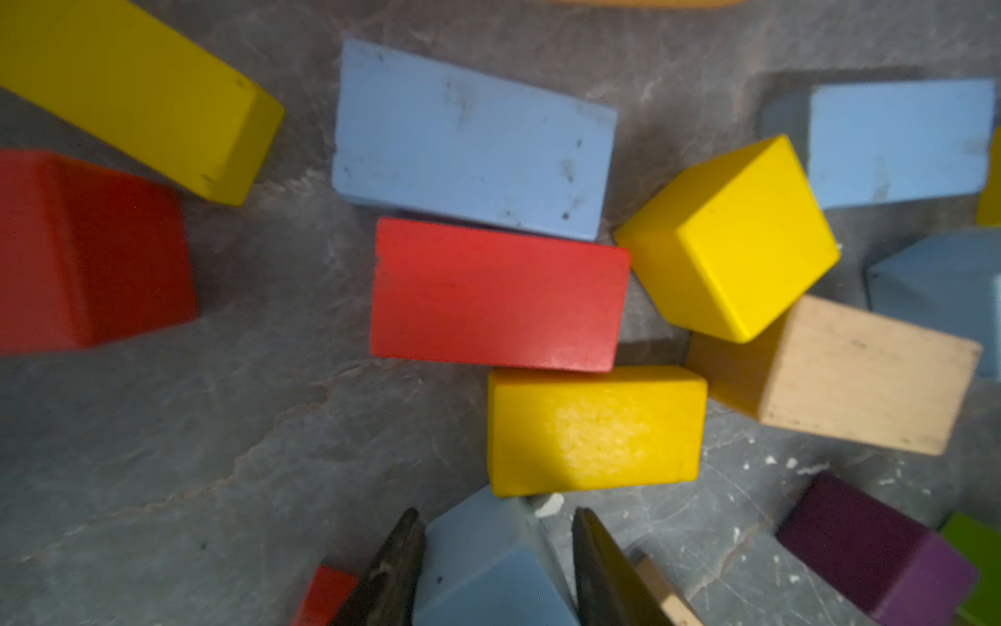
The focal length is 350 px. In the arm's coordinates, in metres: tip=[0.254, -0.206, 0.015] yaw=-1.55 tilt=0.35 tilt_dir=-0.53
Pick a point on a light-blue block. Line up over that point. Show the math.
Light-blue block: pixel (487, 564)
Where the gripper would land: (498, 513)
Error right in the picture ≈ -0.005 m
Error up in the picture ≈ 0.003 m
Picture right, in the arm's axes = (cos(yaw), sin(yaw)) = (cos(-1.55), sin(-1.55)) = (0.021, -1.000)
Picture up, in the arm's axes = (-sin(yaw), cos(yaw)) = (1.000, 0.021)
Move = error right × picture right + error up × picture up = -0.005 × (0.021, -1.000) + 0.003 × (1.000, 0.021) = (0.003, 0.005) m
New position = tip + move = (0.254, -0.206) + (0.003, 0.005) = (0.257, -0.201) m
Distance to move = √(0.003² + 0.005²) = 0.006 m
Lined up already (within 0.02 m)? 0.006 < 0.02, so yes
